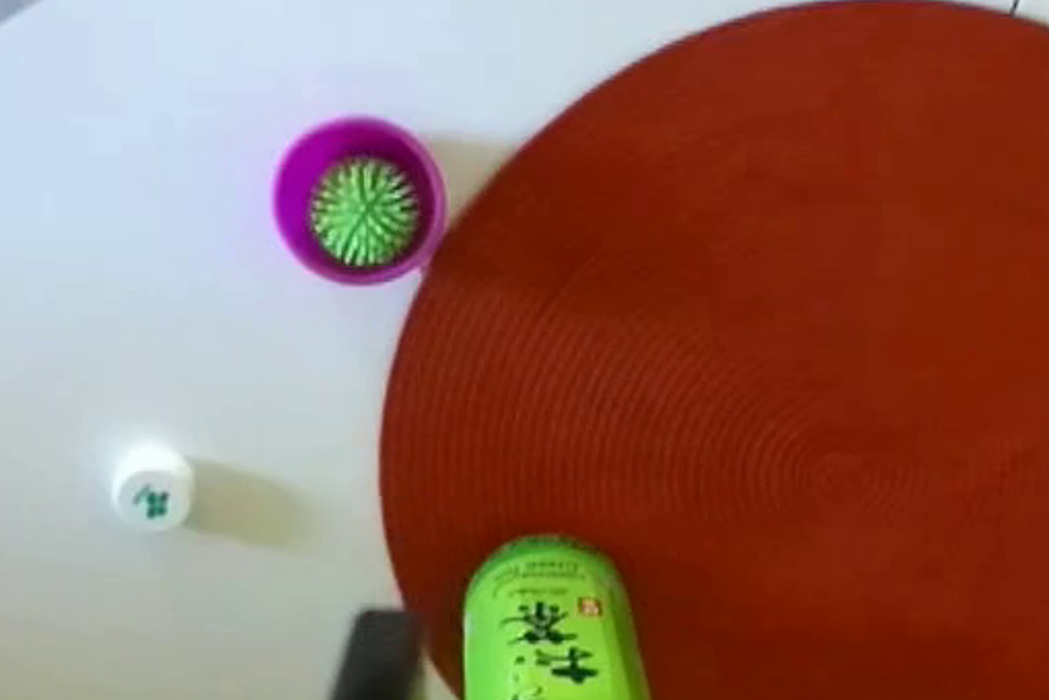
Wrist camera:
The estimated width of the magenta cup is 60 millimetres.
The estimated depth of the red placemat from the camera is 582 millimetres.
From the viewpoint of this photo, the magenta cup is 523 millimetres away.
